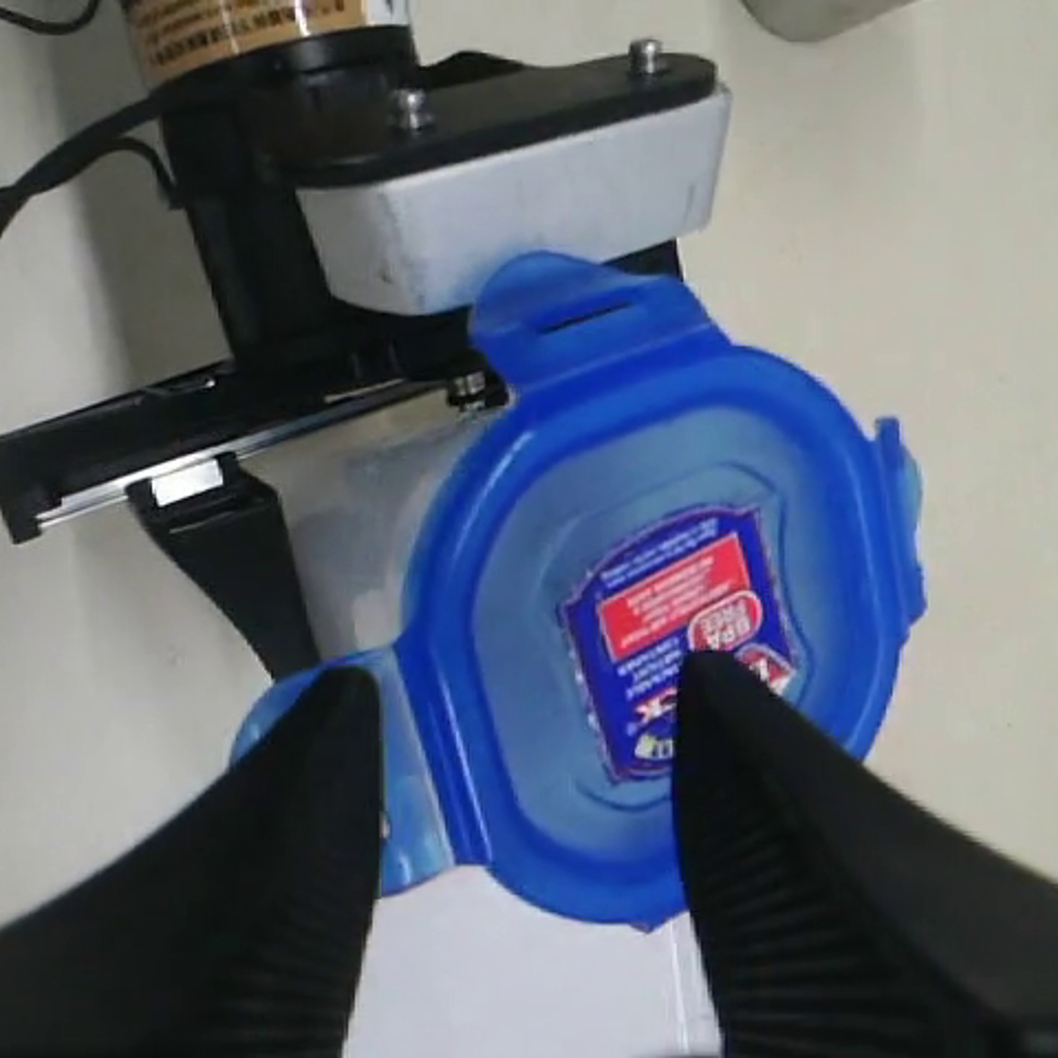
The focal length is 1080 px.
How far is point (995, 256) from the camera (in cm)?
48.7
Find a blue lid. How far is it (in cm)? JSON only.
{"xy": [671, 497], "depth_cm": 16.4}
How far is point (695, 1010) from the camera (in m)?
0.395
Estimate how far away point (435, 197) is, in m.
0.169
